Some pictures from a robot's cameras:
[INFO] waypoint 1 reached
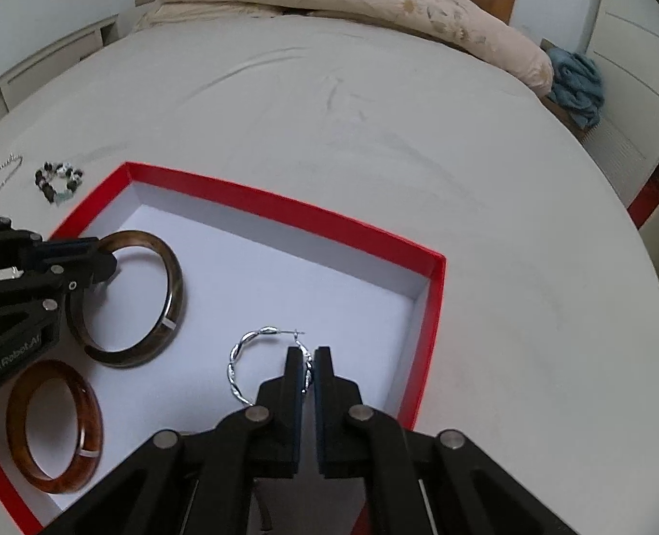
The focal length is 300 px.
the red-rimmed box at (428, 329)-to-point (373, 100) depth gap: 209 millimeters
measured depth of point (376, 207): 202 millimeters
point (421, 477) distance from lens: 64 millimeters
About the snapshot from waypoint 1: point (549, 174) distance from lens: 299 millimeters
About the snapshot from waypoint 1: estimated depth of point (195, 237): 163 millimeters
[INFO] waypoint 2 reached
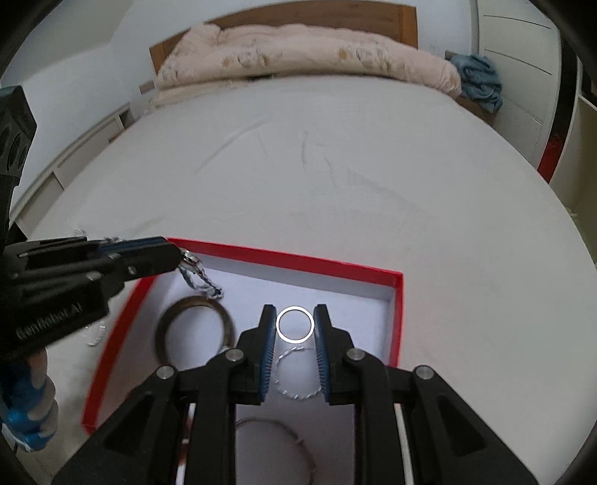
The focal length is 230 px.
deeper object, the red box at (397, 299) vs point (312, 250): point (312, 250)
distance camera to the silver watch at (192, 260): 148 millimeters
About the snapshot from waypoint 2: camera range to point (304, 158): 316 millimeters
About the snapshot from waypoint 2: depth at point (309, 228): 225 millimeters
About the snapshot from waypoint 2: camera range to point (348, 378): 68 millimeters
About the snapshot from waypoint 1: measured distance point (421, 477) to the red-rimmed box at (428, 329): 59 millimeters
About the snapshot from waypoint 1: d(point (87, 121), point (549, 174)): 621 millimeters
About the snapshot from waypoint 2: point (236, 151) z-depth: 363 millimeters
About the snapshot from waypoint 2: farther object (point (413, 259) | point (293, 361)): point (413, 259)
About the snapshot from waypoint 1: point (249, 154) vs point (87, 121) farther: point (87, 121)
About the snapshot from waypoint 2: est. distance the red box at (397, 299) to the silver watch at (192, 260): 137 millimeters
